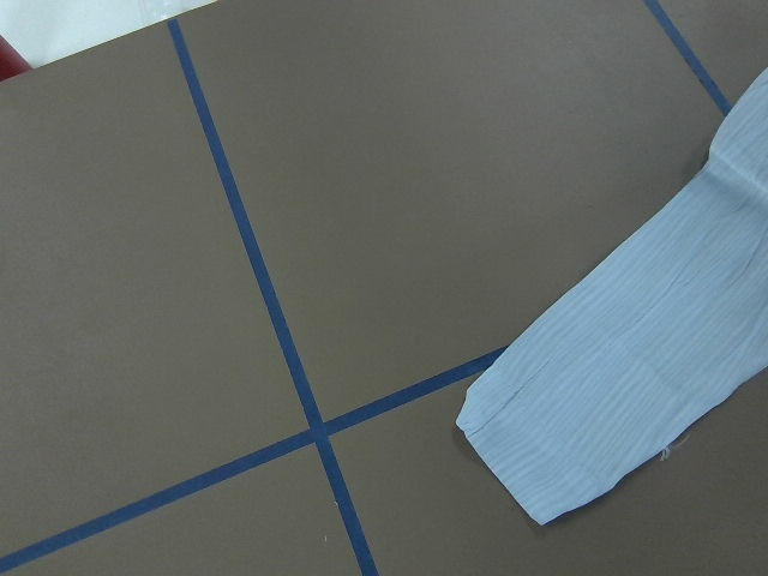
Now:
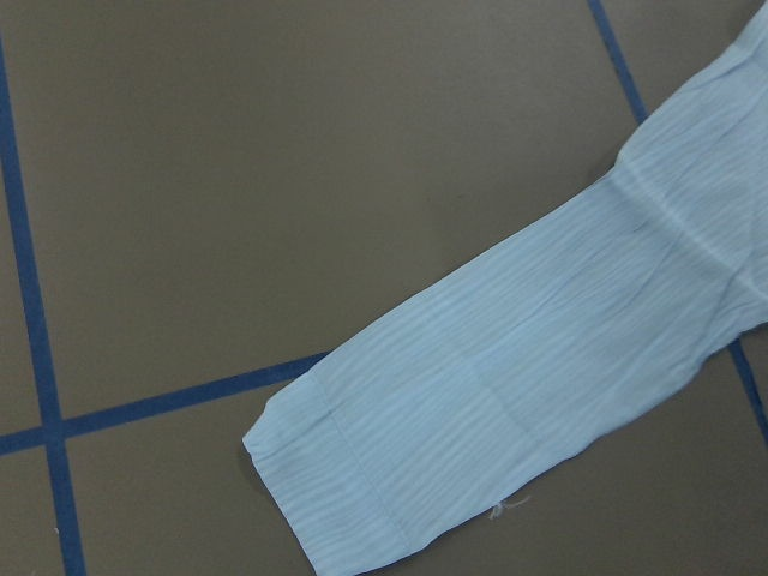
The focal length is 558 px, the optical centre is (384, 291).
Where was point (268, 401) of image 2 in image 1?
[468, 390]
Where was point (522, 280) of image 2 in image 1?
[650, 267]
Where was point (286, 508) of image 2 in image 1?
[497, 469]
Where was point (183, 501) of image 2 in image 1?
[420, 471]
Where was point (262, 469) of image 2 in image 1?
[474, 441]
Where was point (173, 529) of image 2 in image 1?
[417, 493]
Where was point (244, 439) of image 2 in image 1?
[456, 420]
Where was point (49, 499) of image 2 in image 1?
[325, 481]
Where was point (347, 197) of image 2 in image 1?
[496, 226]
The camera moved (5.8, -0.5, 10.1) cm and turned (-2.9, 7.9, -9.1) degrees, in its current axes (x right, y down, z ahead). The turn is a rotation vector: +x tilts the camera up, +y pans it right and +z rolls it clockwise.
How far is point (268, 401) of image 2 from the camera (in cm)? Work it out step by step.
In image 1: (468, 390)
Lens distortion: small
Without the rotation = (468, 390) rotated by (2.9, -7.9, 9.1) degrees = (376, 366)
Parallax in x = 376 - 268 = 108 px
Pixels from centre = 376 - 384 = -8 px
Depth = (focal length * move right - pixels from centre * move ahead) / parallax = (558 * 5.8 - (-8) * 10.1) / 108 = (3236.4 - (-80.8)) / 108 = 3317.2 / 108 = 30.7 cm
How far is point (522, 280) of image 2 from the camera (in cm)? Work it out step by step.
In image 1: (650, 267)
Lens distortion: small
Without the rotation = (650, 267) rotated by (2.9, -7.9, 9.1) degrees = (564, 275)
Parallax in x = 564 - 522 = 42 px
Pixels from centre = 564 - 384 = 180 px
Depth = (focal length * move right - pixels from centre * move ahead) / parallax = (558 * 5.8 - 180 * 10.1) / 42 = (3236.4 - 1818) / 42 = 1418.4 / 42 = 33.8 cm
